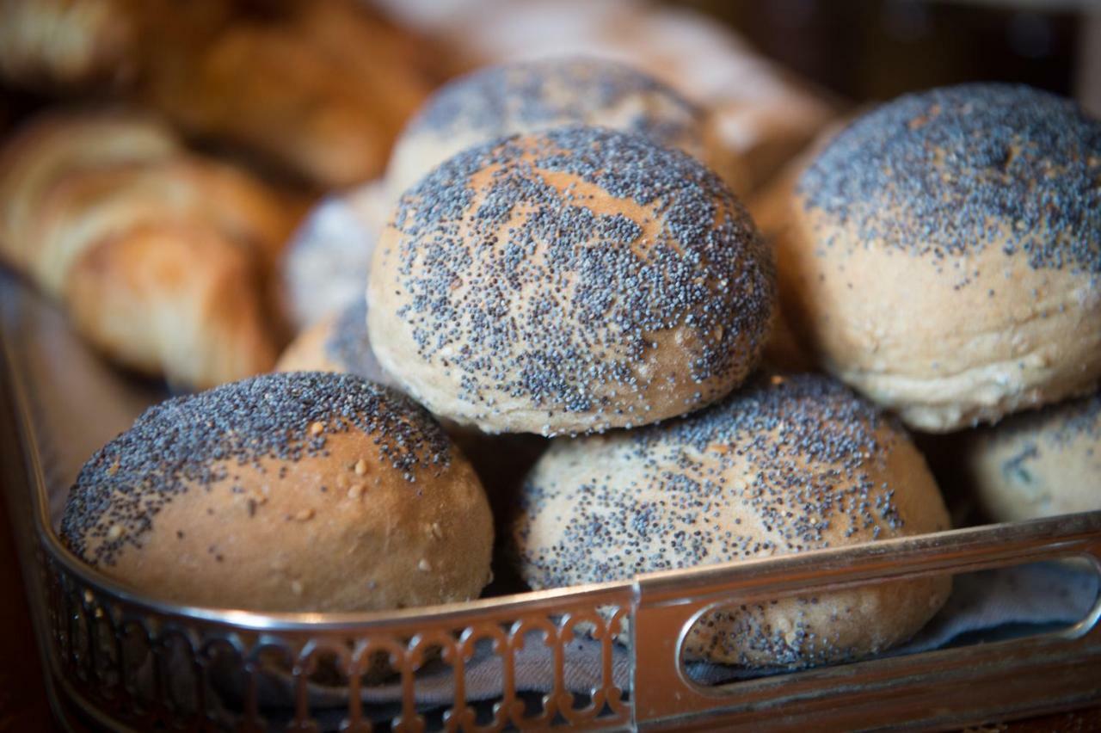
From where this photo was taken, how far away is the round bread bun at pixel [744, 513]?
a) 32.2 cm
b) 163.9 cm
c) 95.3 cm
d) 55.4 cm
a
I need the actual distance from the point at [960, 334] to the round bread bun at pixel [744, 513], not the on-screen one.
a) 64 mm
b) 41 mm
a
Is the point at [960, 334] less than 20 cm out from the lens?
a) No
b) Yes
a
